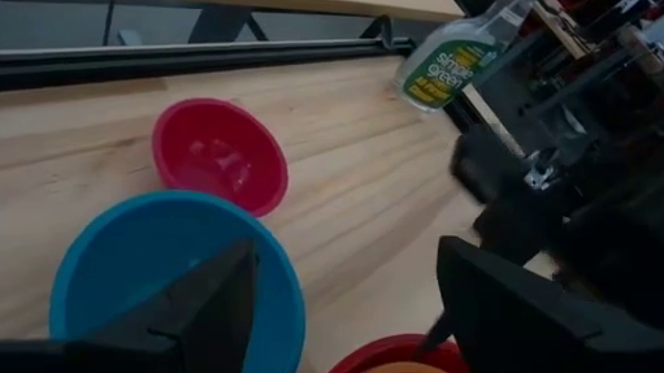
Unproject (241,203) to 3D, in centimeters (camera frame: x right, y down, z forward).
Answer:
(-7.8, 1.5, 36.0)

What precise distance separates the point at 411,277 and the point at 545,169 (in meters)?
0.480

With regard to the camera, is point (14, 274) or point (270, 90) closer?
point (14, 274)

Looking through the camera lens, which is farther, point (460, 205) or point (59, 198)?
point (460, 205)

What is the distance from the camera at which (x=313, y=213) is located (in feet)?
1.436

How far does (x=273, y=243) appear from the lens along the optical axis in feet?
1.014

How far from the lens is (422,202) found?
568 millimetres

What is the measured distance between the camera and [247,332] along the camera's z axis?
0.094 metres

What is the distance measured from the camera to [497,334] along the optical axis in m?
0.080

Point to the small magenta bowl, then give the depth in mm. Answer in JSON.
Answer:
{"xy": [220, 155], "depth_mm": 375}

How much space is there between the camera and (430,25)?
902mm

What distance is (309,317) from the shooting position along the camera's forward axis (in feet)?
1.207

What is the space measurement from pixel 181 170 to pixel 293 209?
12.0 cm

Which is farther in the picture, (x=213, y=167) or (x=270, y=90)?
(x=270, y=90)

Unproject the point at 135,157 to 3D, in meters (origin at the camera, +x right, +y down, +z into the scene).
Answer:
(-0.166, -0.024, 0.348)

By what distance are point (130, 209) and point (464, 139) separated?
20.0 centimetres

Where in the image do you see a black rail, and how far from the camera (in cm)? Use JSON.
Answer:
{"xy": [131, 57], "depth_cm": 38.1}

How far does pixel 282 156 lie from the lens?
0.381 meters

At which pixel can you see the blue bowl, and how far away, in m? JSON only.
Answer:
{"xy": [157, 272], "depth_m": 0.297}

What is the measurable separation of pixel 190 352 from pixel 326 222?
0.381 meters
